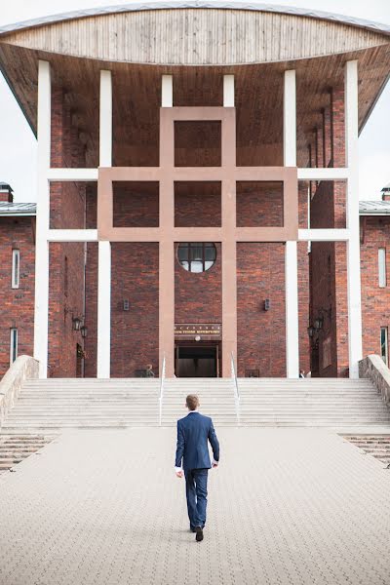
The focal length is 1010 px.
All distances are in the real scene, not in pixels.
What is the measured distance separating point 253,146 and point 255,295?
526cm

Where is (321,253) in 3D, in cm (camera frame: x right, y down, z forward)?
(412, -129, 3288)

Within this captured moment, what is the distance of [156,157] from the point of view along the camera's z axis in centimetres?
3509

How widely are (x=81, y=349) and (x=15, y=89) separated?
9.04 metres

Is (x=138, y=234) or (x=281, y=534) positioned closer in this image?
(x=281, y=534)

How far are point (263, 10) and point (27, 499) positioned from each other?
1853 centimetres

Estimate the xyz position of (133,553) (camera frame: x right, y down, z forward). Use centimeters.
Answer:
(-54, 227, 877)

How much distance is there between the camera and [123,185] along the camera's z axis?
35.8 metres

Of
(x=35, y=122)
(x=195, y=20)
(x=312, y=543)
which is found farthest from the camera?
(x=35, y=122)

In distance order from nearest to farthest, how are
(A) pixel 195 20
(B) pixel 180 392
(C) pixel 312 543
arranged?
(C) pixel 312 543 < (B) pixel 180 392 < (A) pixel 195 20

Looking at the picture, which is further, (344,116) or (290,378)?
(344,116)

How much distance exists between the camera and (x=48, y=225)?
27.9m

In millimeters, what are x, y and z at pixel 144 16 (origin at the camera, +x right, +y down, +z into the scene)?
(-1357, -7470, 27234)

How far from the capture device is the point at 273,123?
32.2 metres

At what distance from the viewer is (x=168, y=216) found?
28047 millimetres

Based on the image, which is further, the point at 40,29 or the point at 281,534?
the point at 40,29

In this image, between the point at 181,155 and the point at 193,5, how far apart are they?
8.10 metres

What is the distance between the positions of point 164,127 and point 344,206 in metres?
5.60

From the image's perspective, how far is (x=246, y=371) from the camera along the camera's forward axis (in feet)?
113

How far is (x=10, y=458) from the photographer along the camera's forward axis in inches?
667

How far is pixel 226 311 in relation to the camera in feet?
90.3

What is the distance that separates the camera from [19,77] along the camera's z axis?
2888 cm

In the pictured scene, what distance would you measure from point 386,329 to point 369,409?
904 centimetres
